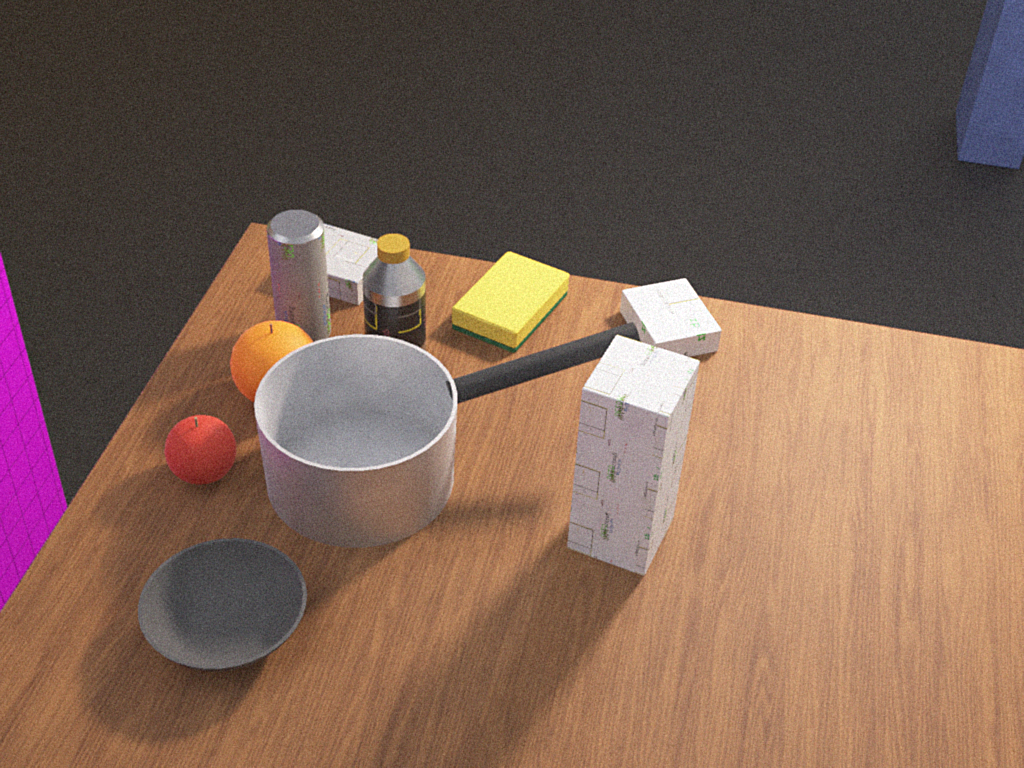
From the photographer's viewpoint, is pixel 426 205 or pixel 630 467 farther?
pixel 426 205

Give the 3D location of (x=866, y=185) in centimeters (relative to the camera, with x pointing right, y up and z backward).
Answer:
(73.2, 41.0, -281.9)

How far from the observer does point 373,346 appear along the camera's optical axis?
3.999 feet

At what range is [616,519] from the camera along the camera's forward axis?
1.113 meters

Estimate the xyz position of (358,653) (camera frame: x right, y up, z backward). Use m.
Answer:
(-0.120, -0.212, -1.072)

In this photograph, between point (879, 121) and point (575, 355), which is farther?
point (879, 121)

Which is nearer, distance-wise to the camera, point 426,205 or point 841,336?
point 841,336

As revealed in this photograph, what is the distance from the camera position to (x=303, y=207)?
8.813 feet

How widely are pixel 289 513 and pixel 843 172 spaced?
1.991 m

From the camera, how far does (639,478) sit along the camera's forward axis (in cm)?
107.3

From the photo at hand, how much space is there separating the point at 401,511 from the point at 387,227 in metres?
1.570

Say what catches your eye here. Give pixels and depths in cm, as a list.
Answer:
- bowl (222, 604): 109.8 cm
- box (671, 318): 135.5 cm

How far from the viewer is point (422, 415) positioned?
1247mm

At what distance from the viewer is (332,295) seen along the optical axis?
1402 millimetres

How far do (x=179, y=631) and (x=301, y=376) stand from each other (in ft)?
0.839

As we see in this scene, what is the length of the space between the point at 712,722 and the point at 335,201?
6.069 feet

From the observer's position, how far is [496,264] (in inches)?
55.55

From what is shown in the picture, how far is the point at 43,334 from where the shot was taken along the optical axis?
237.2cm
